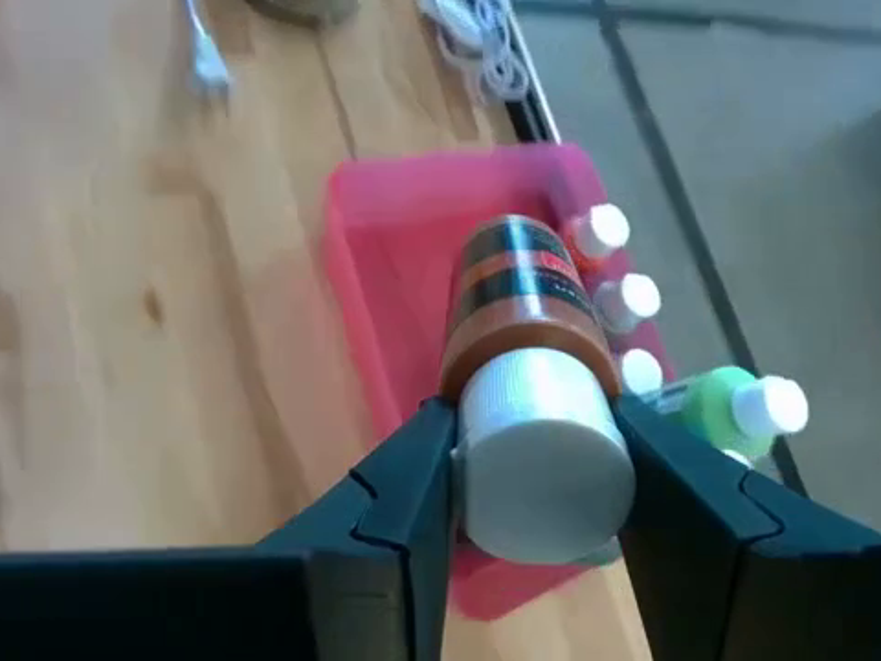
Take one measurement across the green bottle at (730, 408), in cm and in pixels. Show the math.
Real size ≈ 5.5 cm
Endpoints: (685, 395), (799, 429)
Size in the image = √((799 - 685)² + (429 - 395)²) = 119 px
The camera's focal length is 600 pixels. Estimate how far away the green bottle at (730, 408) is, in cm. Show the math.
Distance = focal length · real size / size in the image = 600 · 5.5 / 119 = 27.7 cm
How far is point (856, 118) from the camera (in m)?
2.342
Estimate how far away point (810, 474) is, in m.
1.678
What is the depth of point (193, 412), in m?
0.324
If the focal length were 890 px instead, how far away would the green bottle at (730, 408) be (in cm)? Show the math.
Distance = focal length · real size / size in the image = 890 · 5.5 / 119 = 41.1 cm
